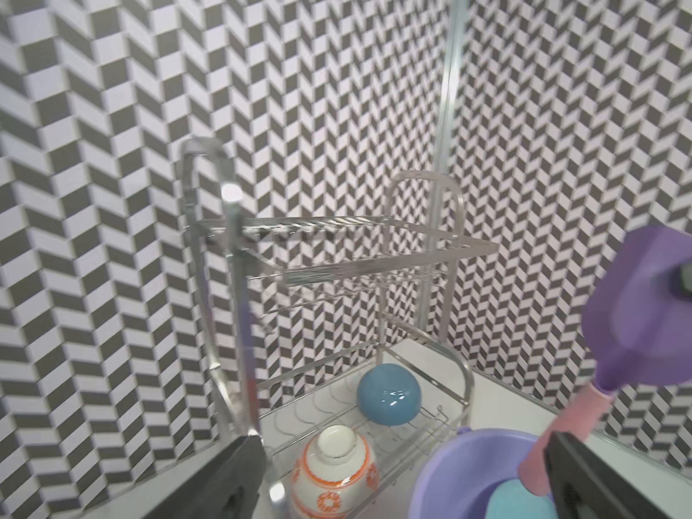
<question>If you measured straight from point (454, 84) to point (485, 319) with a ruler, what would you get? Tell me briefly.</question>
<answer>The 3D distance between point (454, 84) and point (485, 319) comes to 536mm.</answer>
<question>What's the depth of point (642, 216) in this frame? Tell me briefly.</question>
<answer>The camera sees point (642, 216) at a depth of 452mm.</answer>
<question>Is the camera more than 250mm away from point (509, 109)?</question>
<answer>yep</answer>
